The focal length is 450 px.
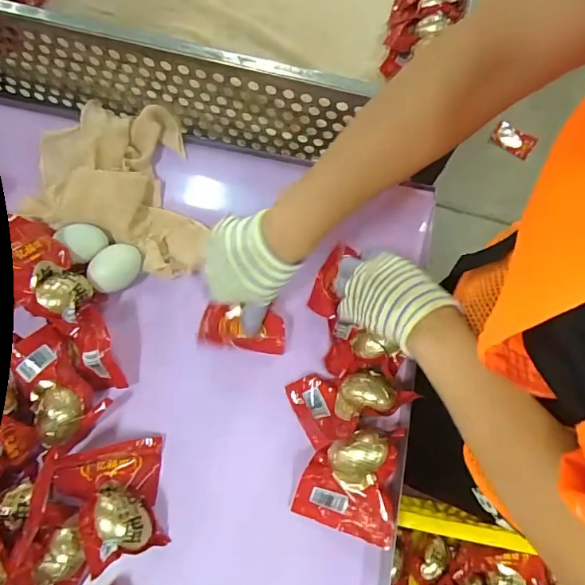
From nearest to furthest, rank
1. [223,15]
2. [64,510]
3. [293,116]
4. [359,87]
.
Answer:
[64,510] < [359,87] < [293,116] < [223,15]

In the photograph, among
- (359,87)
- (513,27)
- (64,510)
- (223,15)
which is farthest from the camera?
(223,15)

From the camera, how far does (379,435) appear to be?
0.441 m

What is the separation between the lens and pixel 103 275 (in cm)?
49.5

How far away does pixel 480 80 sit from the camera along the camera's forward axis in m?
0.291

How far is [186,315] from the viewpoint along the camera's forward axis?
524 millimetres

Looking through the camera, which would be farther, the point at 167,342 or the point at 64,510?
the point at 167,342

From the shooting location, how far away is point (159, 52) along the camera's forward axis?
0.517 m

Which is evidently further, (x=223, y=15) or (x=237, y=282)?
(x=223, y=15)

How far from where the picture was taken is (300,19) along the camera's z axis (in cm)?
79.5

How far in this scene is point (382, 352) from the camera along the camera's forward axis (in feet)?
1.541

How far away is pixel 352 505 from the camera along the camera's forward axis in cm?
44.7

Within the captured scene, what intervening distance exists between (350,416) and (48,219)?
41.0cm

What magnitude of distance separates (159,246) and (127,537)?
30.3cm

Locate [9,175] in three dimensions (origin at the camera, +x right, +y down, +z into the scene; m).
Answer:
(-0.373, -0.154, 0.599)

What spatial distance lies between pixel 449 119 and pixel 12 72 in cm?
59.9

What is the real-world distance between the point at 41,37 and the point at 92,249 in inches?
10.60

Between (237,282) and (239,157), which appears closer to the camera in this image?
(237,282)

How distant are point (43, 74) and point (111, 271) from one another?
1.038 ft

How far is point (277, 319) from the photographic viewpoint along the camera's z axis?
49.8cm

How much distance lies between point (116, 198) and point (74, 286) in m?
0.115

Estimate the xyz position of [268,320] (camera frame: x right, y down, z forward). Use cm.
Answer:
(-2.7, 3.1, 49.8)

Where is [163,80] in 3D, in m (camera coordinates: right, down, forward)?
(-0.158, -0.260, 0.556)
